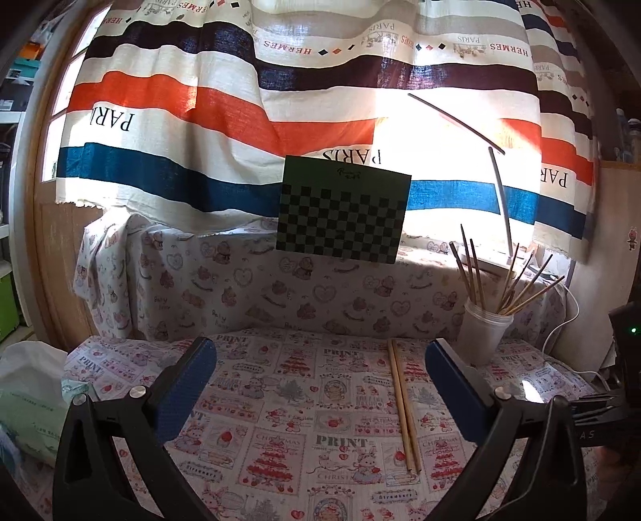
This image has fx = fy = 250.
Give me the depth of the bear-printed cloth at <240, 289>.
Depth: 0.377 meters.

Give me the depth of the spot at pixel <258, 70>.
Depth: 0.313 meters.

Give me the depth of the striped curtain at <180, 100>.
Depth: 0.289 meters.

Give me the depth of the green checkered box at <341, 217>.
Depth: 0.325 meters.

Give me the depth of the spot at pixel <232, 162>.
Depth: 0.341 meters.

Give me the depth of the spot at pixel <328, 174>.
Depth: 0.305 meters.

